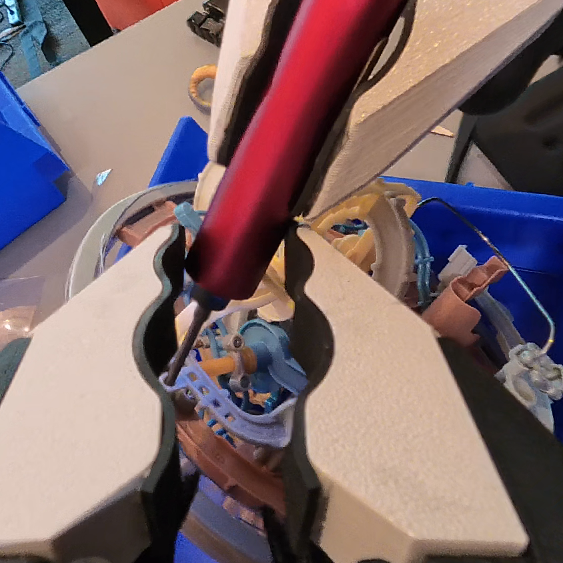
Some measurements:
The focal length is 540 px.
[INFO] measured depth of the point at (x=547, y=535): 2.6 in.
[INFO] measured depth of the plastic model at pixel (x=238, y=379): 6.8 in.
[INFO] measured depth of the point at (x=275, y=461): 6.5 in.
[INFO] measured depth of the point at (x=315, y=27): 4.2 in.
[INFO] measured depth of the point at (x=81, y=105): 17.5 in.
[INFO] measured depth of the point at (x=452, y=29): 4.3 in.
